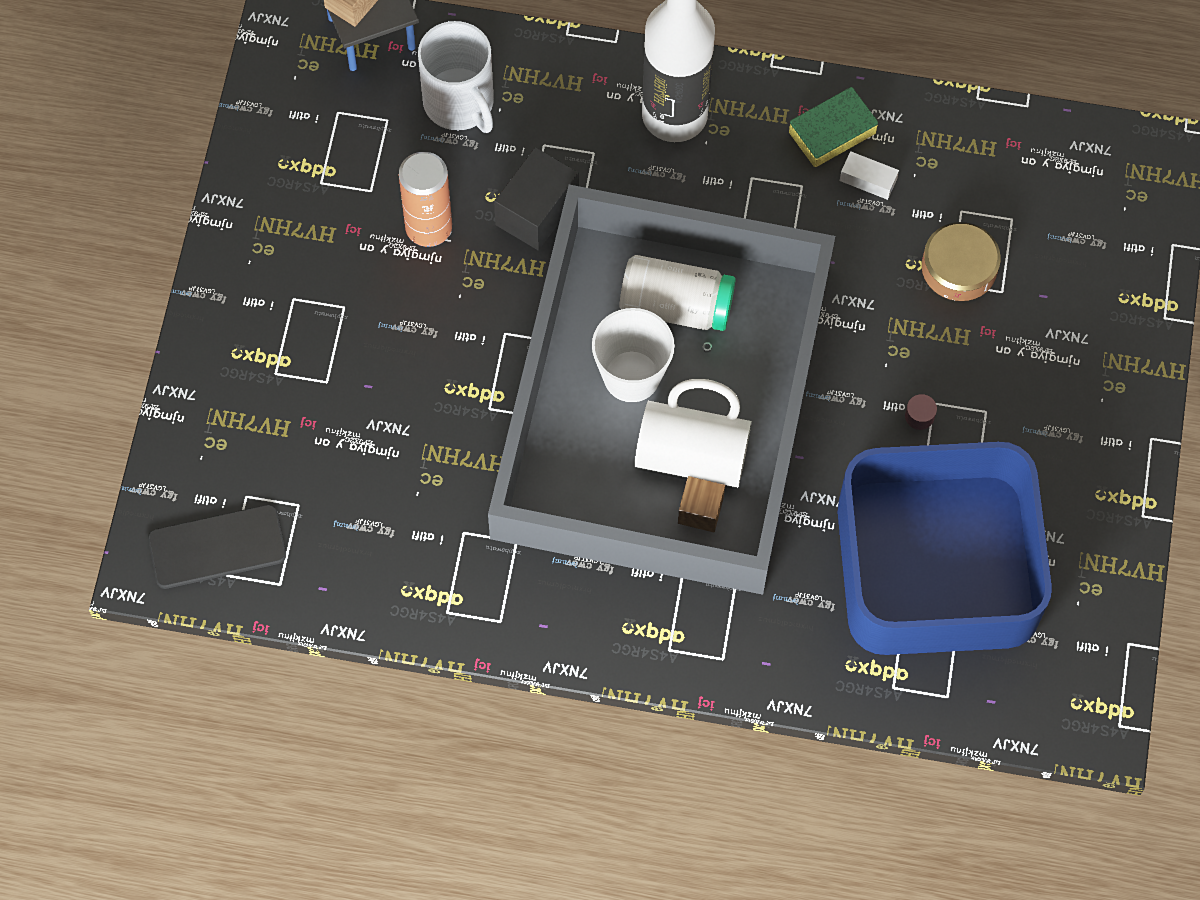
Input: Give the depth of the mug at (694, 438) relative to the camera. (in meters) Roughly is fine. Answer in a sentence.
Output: The z-distance from the camera to the mug at (694, 438) is 3.1 meters.
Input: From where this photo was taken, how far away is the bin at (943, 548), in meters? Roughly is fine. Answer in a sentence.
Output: The camera sees the bin at (943, 548) at a depth of 3.1 meters.
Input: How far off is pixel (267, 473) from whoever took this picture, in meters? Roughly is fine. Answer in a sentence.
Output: Pixel (267, 473) appears at a camera distance of 3.1 meters.
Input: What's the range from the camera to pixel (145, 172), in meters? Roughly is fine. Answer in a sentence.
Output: The distance between the lens and pixel (145, 172) is 4.1 meters.
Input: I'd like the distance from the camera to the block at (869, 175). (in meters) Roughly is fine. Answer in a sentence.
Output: The block at (869, 175) appears at a camera distance of 3.2 meters.
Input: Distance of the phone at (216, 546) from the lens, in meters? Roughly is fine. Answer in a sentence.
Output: In this image, the depth of the phone at (216, 546) is roughly 3.1 meters.
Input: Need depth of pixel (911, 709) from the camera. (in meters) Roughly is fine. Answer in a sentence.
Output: The z-distance from the camera to pixel (911, 709) is 3.0 meters.
